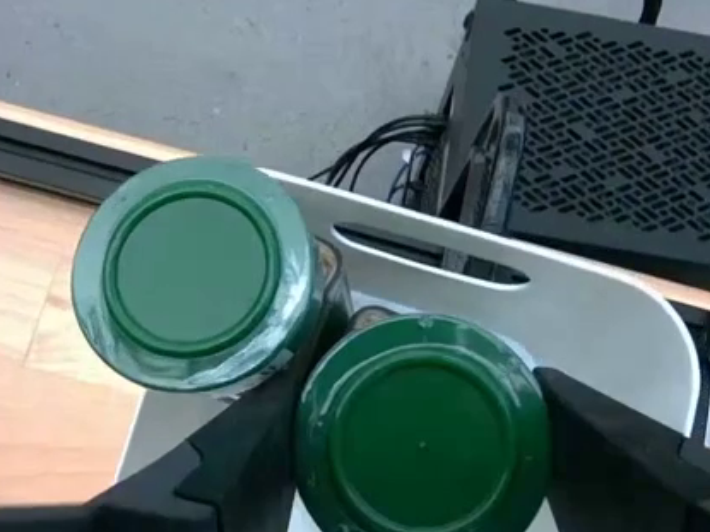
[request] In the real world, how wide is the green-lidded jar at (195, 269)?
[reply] My estimate is 1.7 in.
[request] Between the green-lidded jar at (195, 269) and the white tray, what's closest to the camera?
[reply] The green-lidded jar is closer.
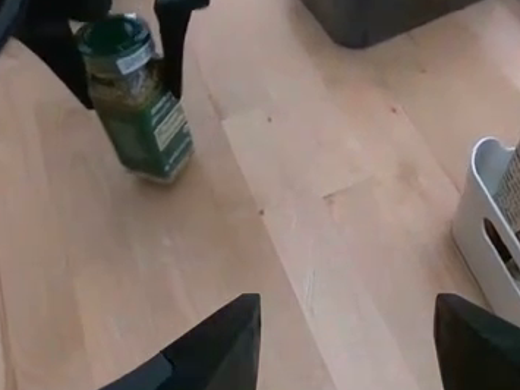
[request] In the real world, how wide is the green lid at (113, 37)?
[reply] My estimate is 1.7 in.
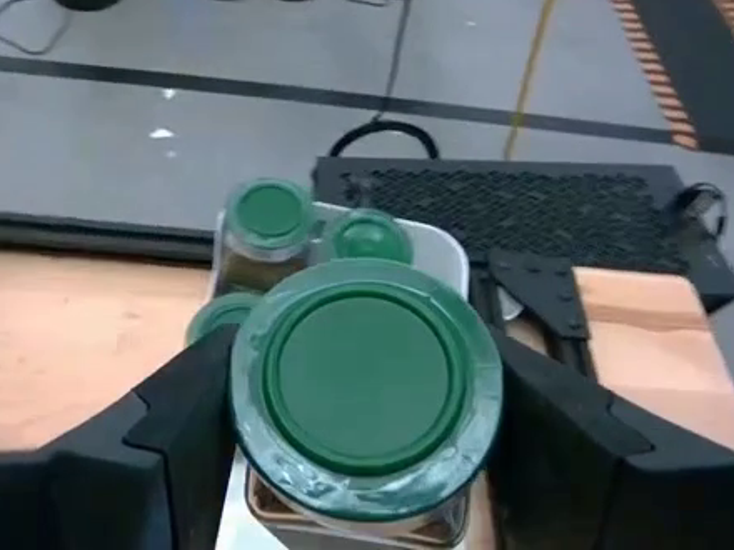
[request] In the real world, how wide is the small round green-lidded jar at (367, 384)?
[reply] My estimate is 1.6 in.
